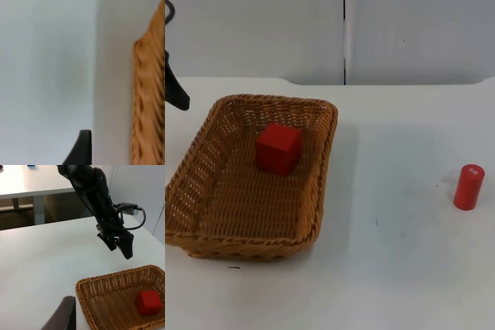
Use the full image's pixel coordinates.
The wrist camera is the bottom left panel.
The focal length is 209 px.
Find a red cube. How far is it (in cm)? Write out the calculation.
Pixel: (149, 302)
Opposite edges: (135, 303), (161, 302)
Apparent size = √((161 - 135)² + (303 - 302)²) = 26 px
Real size ≈ 7.2 cm
Distance = focal length × real size / apparent size = 209 × 7.2 / 26 = 57.9 cm
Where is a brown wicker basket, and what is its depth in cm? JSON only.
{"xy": [89, 295], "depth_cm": 61.7}
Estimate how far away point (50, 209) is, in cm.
230.5
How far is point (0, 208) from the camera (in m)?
2.323
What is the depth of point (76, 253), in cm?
78.1
